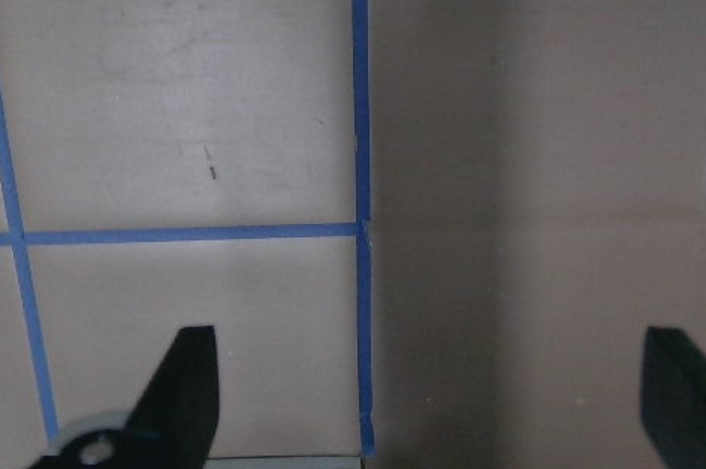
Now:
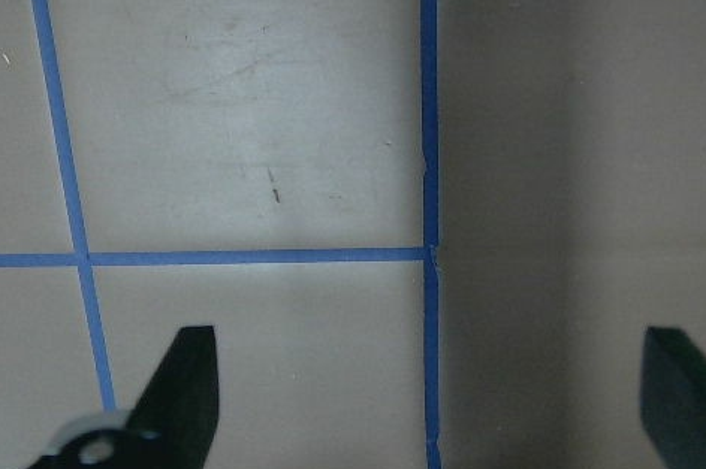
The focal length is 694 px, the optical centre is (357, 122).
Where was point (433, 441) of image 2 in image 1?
[366, 414]
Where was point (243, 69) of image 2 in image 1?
[179, 47]
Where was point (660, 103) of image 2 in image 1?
[576, 82]
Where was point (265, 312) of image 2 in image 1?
[201, 289]
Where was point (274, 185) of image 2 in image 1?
[211, 163]
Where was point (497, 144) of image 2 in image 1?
[426, 121]
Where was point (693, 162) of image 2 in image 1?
[607, 137]
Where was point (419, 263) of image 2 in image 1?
[352, 238]
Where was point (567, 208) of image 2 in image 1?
[492, 182]
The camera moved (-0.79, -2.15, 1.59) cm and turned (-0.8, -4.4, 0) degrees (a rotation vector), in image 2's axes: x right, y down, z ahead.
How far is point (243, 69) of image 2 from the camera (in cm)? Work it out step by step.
Same point in image 1: (179, 47)
Lens distortion: small
Without the rotation = (179, 47) rotated by (0.8, 4.4, 0) degrees = (235, 38)
Disparity in y = 38 − 69 = -31 px
Pixels from centre = 38 − 122 = -84 px
Depth = (focal length × move down − pixels from centre × move ahead) ÷ disparity = (694 × (-2.15) − (-84) × 1.59) ÷ (-31) = (-1492.1 − (-133.56)) ÷ (-31) = -1358.54 ÷ (-31) = 43.8 cm
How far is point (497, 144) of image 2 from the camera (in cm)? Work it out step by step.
Same point in image 1: (426, 121)
Lens distortion: small
Without the rotation = (426, 121) rotated by (0.8, 4.4, 0) degrees = (480, 111)
Disparity in y = 111 − 144 = -33 px
Pixels from centre = 111 − 122 = -11 px
Depth = (focal length × move down − pixels from centre × move ahead) ÷ disparity = (694 × (-2.15) − (-11) × 1.59) ÷ (-33) = (-1492.1 − (-17.49)) ÷ (-33) = -1474.61 ÷ (-33) = 44.7 cm
